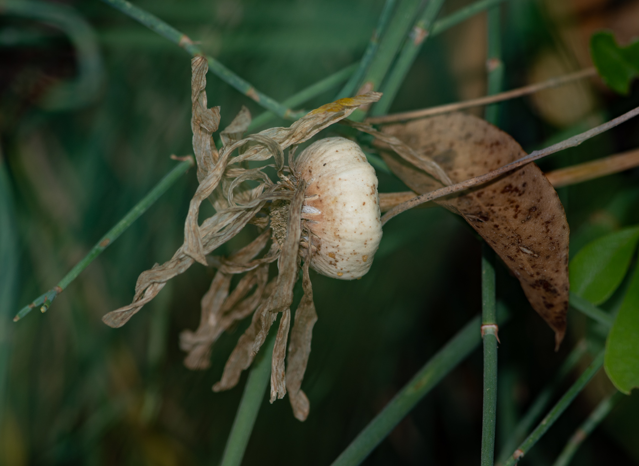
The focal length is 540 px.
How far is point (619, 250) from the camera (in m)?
0.092
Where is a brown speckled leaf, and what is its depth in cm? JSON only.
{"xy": [496, 203], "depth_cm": 7.6}
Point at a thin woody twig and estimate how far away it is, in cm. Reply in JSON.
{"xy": [484, 98], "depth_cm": 9.2}
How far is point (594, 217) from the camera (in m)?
0.117
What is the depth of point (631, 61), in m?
0.093
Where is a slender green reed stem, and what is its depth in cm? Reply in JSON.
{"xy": [490, 271], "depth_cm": 8.0}
